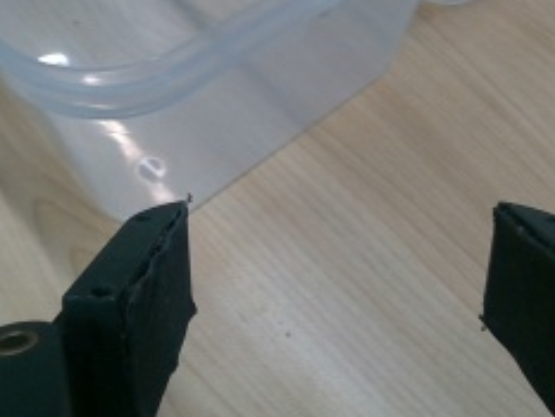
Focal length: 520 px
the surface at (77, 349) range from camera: 0.071 meters
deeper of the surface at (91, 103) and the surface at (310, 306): The surface at (310, 306)
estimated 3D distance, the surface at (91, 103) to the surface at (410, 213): 0.153 meters
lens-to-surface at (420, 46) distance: 0.281 meters
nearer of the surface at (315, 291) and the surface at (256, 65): The surface at (256, 65)
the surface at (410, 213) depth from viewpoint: 0.237 meters
